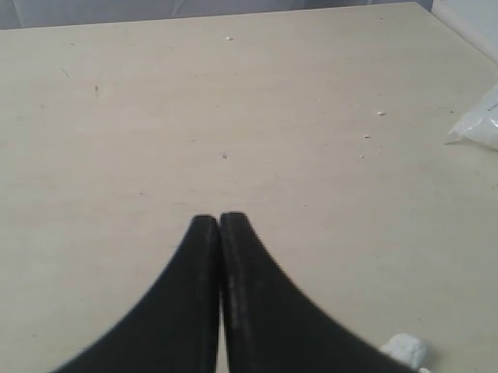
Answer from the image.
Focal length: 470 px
Taken left-right from the claw, the small white scrap at column 404, row 351 is located 10.1 cm to the right.
The gripper's remaining advance to be level with the small white scrap at column 404, row 351 is 9.5 cm.
To bring the jaws onto the small white scrap at column 404, row 351 vertically in the wrist view, the gripper should travel 13.0 cm down.
